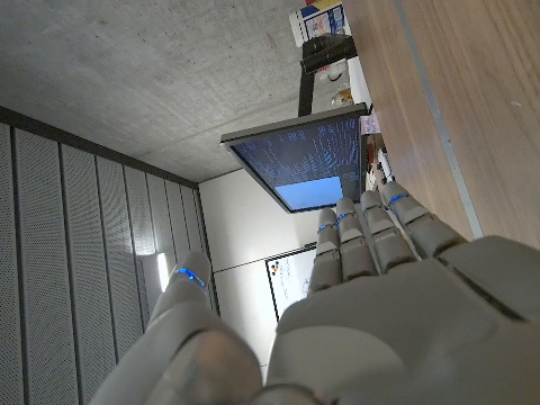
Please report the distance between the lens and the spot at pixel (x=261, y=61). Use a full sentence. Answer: The spot at pixel (x=261, y=61) lies at roughly 1.35 meters from the camera.
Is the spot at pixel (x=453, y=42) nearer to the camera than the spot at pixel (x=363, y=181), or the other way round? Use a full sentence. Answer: When the spot at pixel (x=363, y=181) and the spot at pixel (x=453, y=42) are compared by distance to the camera, the closer is the spot at pixel (x=453, y=42).
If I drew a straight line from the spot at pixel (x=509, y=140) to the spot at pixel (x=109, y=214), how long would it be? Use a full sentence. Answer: The 3D distance between the spot at pixel (x=509, y=140) and the spot at pixel (x=109, y=214) comes to 1.94 meters.
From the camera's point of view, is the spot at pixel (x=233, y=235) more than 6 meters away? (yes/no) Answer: no
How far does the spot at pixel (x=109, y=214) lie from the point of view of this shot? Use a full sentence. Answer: The spot at pixel (x=109, y=214) is at a depth of 1.71 meters.
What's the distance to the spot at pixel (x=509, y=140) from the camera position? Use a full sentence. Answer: The camera is separated from the spot at pixel (x=509, y=140) by 0.15 meters.
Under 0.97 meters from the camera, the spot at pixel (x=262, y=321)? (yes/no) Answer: no
